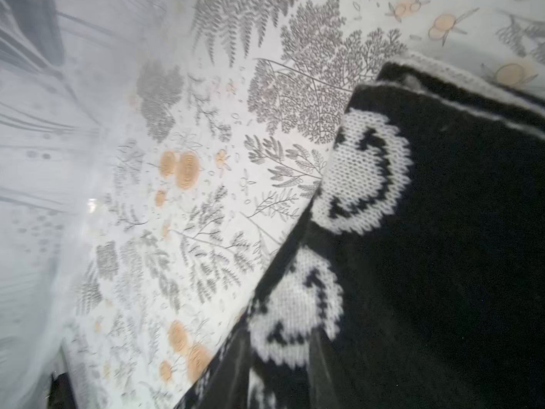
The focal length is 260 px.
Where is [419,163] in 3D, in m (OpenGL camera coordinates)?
(0.067, 0.017, -0.115)

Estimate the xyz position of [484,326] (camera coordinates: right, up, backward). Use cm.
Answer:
(8.0, -4.3, -9.7)

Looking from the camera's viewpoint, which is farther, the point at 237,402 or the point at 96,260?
the point at 96,260

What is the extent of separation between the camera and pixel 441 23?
0.150 meters

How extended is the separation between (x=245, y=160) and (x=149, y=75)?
22.9cm

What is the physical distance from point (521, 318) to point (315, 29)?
0.210m

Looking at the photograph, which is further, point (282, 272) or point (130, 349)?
point (130, 349)

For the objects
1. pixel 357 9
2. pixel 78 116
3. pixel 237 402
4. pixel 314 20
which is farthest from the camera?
pixel 78 116

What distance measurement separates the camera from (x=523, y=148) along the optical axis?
9.8 centimetres

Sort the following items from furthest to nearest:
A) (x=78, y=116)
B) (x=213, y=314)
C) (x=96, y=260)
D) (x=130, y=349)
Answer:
(x=78, y=116), (x=96, y=260), (x=130, y=349), (x=213, y=314)

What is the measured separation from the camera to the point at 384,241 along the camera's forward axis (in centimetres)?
12.1

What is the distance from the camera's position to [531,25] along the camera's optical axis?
4.97 inches

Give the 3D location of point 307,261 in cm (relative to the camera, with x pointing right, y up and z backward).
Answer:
(2.0, -3.0, -14.7)

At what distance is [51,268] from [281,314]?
24.20 inches

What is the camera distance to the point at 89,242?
16.49 inches

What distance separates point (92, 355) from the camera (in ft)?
1.232

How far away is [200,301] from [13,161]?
1.337 ft

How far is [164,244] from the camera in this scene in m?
0.298

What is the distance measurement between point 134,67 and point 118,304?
0.313 meters

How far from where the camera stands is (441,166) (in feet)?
0.363

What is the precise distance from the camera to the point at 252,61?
0.791ft

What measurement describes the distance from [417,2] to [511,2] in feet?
0.160
